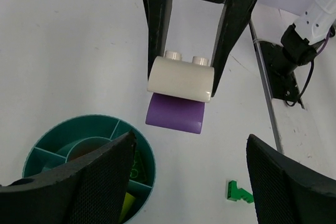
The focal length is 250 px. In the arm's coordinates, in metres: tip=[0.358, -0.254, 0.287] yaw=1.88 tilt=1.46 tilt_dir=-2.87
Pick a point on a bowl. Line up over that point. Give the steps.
Bowl: at (93, 119)
Spot straight below the gripper: (189, 138)
Gap right in the picture ~ -0.082 m
Gap up in the picture ~ 0.101 m
Picture right, in the arm's axes = (cos(yaw), sin(yaw)) = (cos(1.88), sin(1.88)) = (-0.304, 0.953)
Picture up, in the arm's axes = (-sin(yaw), cos(yaw)) = (-0.953, -0.304)
Move = gap right * picture right + gap up * picture up = -0.082 * (-0.304, 0.953) + 0.101 * (-0.953, -0.304) = (-0.071, -0.109) m
Goal = tip + move = (0.358, -0.254) + (-0.071, -0.109) = (0.287, -0.363) m
Length of the move = sqrt((-0.071)**2 + (-0.109)**2) = 0.130 m
Already lined up (within 0.02 m)? 0.130 >= 0.02, so no
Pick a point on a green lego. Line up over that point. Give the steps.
Green lego: at (239, 191)
Spot straight below the gripper: (189, 138)
Gap right in the picture ~ 0.175 m
Gap up in the picture ~ 0.049 m, after correcting for the viewing angle (in raw pixels, the point is below the landing spot)
Picture right, in the arm's axes = (cos(yaw), sin(yaw)) = (cos(1.88), sin(1.88)) = (-0.304, 0.953)
Picture up, in the arm's axes = (-sin(yaw), cos(yaw)) = (-0.953, -0.304)
Move = gap right * picture right + gap up * picture up = 0.175 * (-0.304, 0.953) + 0.049 * (-0.953, -0.304) = (-0.100, 0.152) m
Goal = tip + move = (0.358, -0.254) + (-0.100, 0.152) = (0.258, -0.102) m
Length of the move = sqrt((-0.100)**2 + 0.152**2) = 0.182 m
Already lined up (within 0.02 m)? 0.182 >= 0.02, so no
